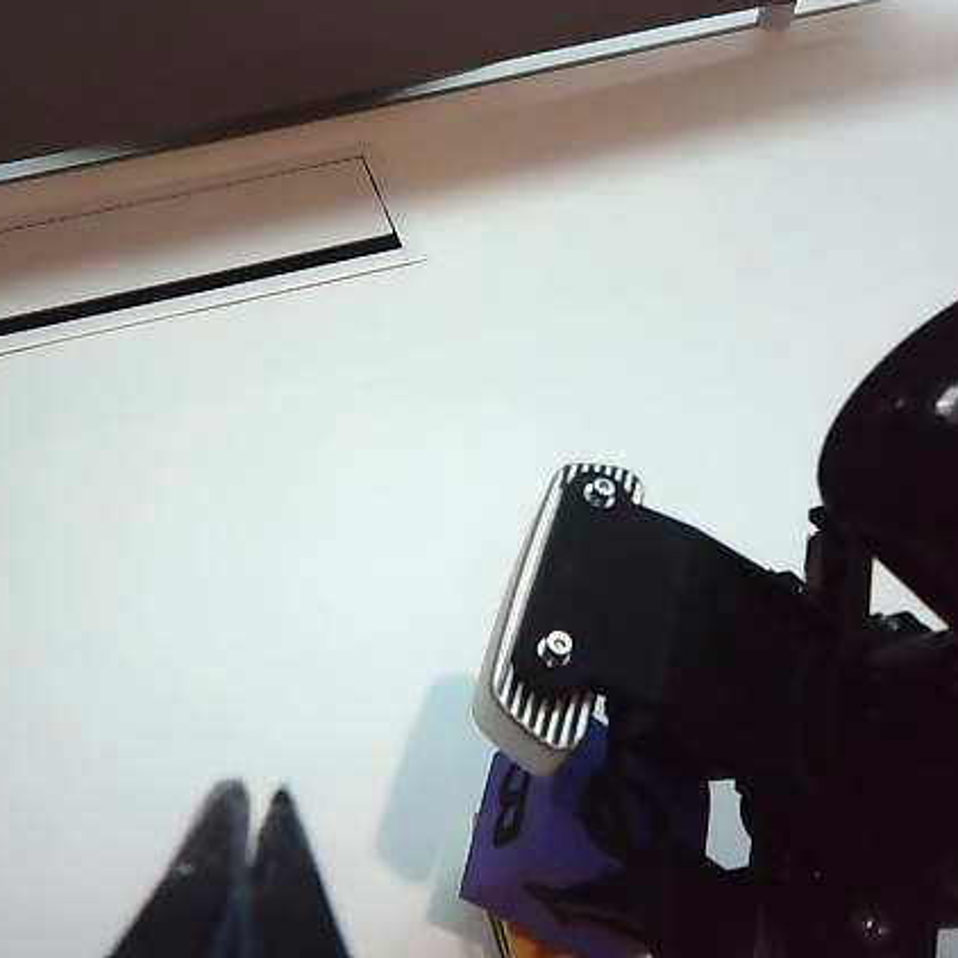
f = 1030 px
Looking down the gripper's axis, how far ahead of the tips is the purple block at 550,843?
around 143 millimetres
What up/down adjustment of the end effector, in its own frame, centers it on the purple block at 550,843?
down 180 millimetres
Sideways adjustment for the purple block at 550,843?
right 66 millimetres
